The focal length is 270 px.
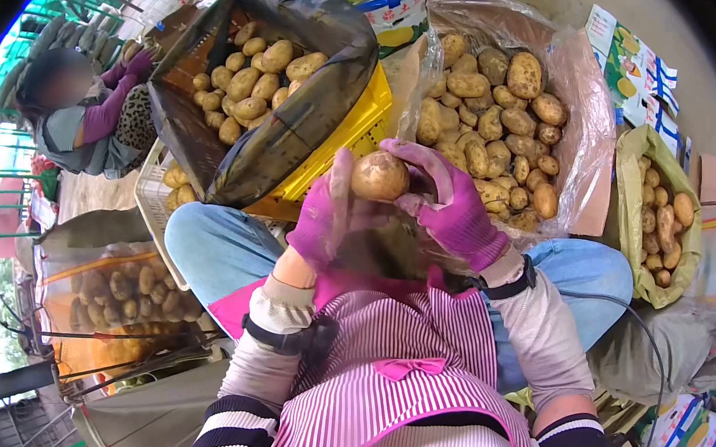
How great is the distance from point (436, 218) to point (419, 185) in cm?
6.8

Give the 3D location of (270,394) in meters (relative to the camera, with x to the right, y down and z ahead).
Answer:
(-0.111, 0.214, 0.276)

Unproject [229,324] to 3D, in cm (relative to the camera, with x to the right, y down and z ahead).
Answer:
(-20.3, 15.5, 36.5)

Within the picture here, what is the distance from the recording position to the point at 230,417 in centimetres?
20.5

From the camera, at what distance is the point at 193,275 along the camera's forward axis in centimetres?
35.2

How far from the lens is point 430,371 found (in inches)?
10.12

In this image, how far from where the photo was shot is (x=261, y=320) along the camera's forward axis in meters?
0.281

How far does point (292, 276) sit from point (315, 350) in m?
0.113

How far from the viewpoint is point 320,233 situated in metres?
0.277

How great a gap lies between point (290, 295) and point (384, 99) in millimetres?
444

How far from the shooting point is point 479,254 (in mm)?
259

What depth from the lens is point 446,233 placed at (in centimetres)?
26.0

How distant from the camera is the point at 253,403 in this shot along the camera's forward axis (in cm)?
24.9

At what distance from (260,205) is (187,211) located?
227mm

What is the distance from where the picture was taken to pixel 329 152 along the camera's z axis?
1.888ft

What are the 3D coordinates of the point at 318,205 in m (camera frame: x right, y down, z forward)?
(-0.041, -0.020, 0.281)

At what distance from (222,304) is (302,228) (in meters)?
0.196
